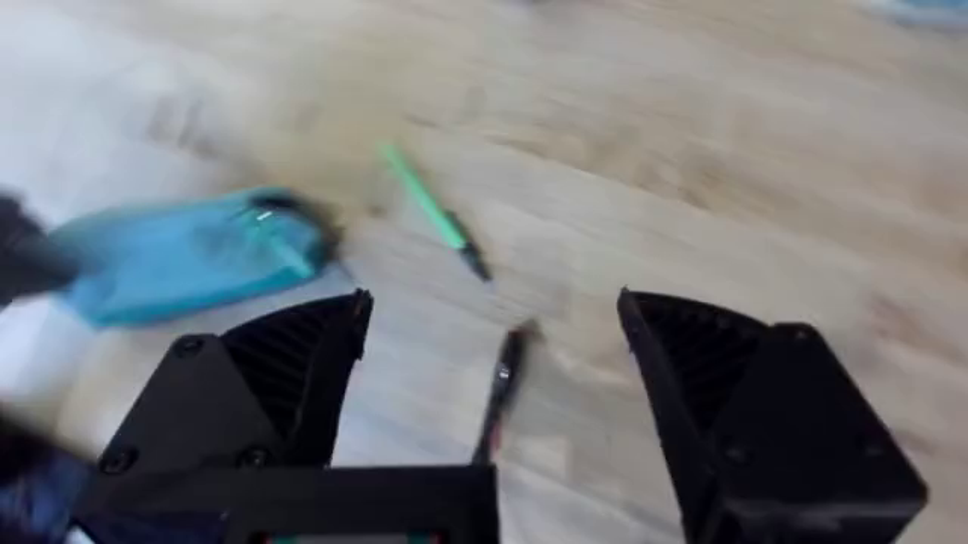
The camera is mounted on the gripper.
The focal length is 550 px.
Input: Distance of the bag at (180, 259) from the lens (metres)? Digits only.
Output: 0.400
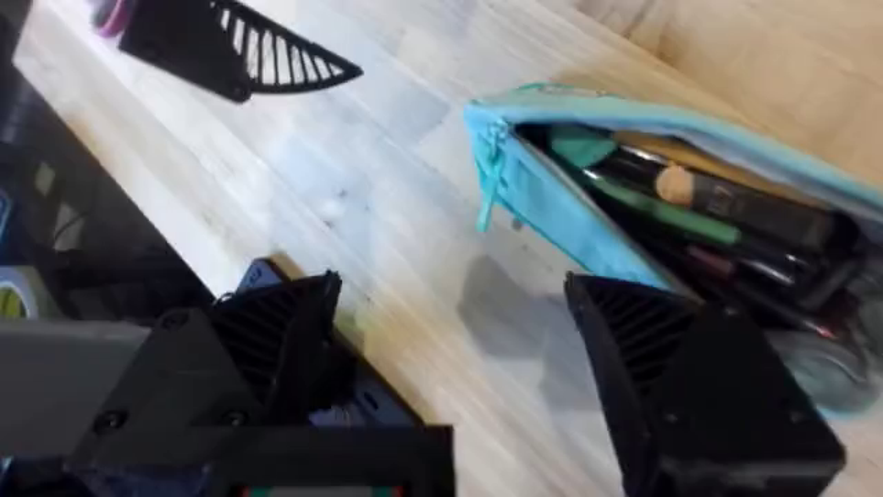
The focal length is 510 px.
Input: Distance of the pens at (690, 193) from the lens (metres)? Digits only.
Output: 0.270
